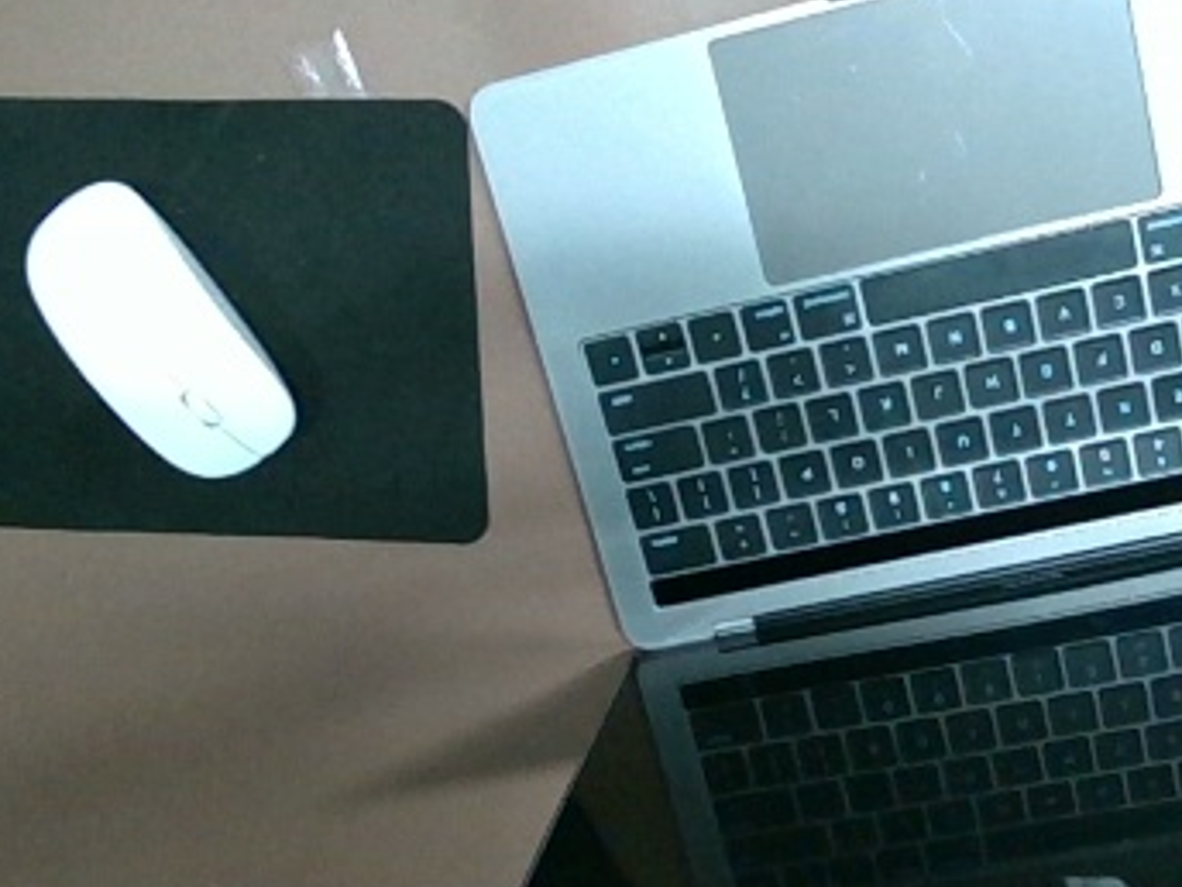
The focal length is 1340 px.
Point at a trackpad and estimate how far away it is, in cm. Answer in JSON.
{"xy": [939, 115], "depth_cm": 43.6}
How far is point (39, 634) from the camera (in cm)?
52.3
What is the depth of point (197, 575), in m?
0.510
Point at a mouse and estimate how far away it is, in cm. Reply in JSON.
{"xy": [132, 304], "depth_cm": 46.0}
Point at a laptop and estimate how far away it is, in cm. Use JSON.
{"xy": [994, 280], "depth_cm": 44.9}
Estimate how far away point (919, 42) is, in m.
0.430
